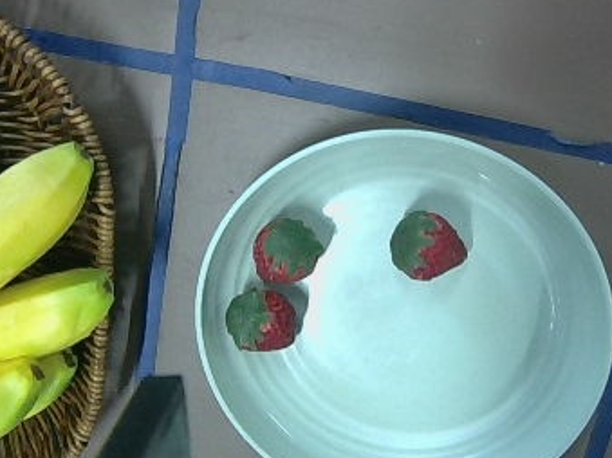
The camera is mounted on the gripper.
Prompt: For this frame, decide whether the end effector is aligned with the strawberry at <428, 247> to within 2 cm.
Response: No.

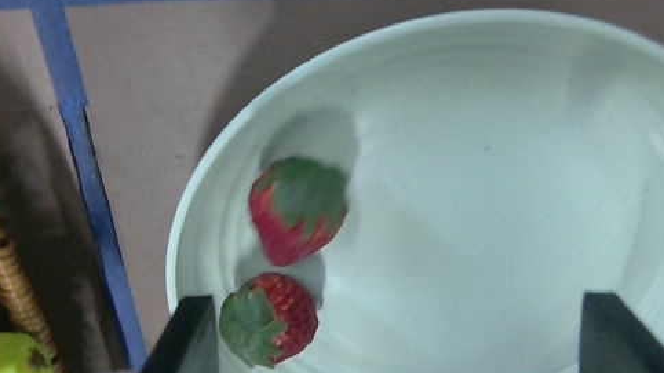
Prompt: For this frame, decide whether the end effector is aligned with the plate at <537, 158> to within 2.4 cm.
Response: No.

